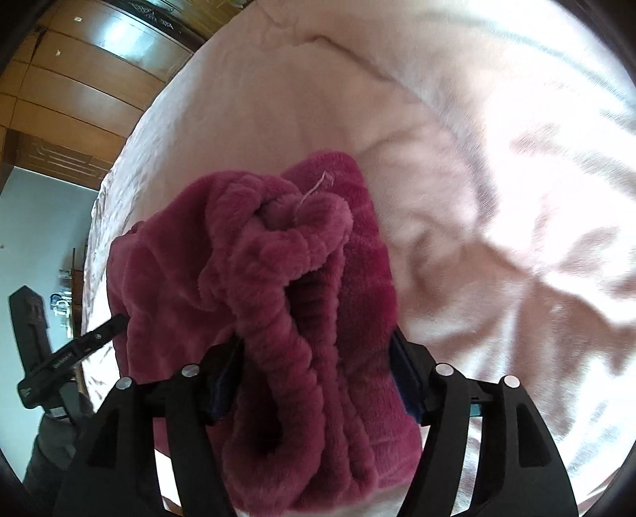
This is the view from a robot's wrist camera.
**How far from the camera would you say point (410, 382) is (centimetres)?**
7.6 cm.

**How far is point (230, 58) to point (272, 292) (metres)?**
0.694 m.

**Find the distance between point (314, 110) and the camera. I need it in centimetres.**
19.2 cm.

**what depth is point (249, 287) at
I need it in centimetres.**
7.9 cm.

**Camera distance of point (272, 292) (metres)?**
0.080 m.

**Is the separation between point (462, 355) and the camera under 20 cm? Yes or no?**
Yes.

